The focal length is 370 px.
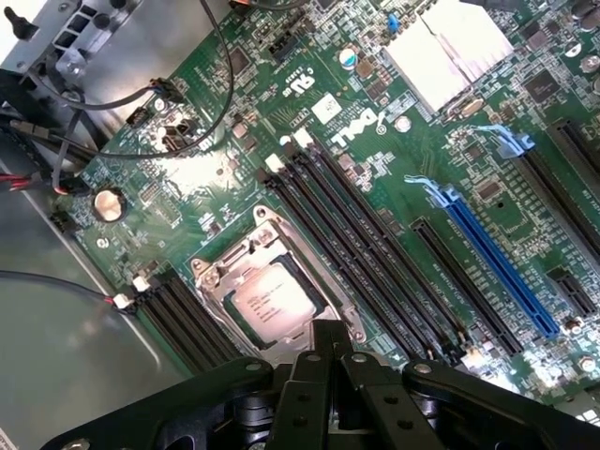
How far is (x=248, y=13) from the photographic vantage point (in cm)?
20.0

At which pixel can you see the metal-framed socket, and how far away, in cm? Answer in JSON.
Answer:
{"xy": [273, 295], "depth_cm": 22.1}

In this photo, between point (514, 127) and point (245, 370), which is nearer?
point (245, 370)

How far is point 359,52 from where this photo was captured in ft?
0.63

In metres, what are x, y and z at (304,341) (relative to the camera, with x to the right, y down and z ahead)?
(0.003, 0.068, 0.224)

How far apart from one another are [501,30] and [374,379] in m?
0.18

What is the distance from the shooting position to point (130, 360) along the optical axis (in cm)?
23.3

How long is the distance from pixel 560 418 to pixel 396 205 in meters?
0.14

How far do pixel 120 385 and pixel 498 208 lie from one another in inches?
9.31

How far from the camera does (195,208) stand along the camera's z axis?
0.23 m

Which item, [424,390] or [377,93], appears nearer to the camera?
[424,390]

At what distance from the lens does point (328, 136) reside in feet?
0.67

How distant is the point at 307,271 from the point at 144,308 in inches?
4.59

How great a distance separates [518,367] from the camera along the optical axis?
8.17 inches

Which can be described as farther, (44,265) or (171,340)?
(171,340)

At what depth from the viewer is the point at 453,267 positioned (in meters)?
0.19

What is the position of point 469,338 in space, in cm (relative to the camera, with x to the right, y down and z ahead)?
(9.4, 6.1, 20.3)

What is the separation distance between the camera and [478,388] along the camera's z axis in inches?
3.62
